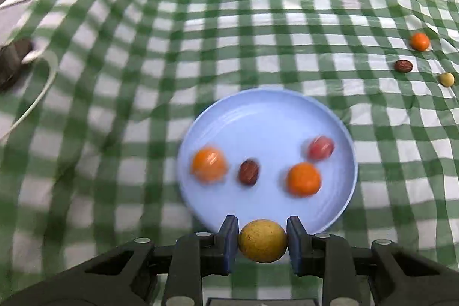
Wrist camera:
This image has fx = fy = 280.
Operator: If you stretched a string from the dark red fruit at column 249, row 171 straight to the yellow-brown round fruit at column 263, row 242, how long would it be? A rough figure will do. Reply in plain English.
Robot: About 17 cm.
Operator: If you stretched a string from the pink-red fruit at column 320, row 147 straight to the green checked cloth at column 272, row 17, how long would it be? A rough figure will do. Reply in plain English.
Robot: About 29 cm.
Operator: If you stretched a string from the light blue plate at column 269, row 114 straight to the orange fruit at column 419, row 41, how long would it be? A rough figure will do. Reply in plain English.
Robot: About 32 cm.
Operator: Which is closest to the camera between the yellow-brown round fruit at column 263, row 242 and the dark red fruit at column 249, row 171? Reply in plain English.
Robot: It looks like the yellow-brown round fruit is nearer.
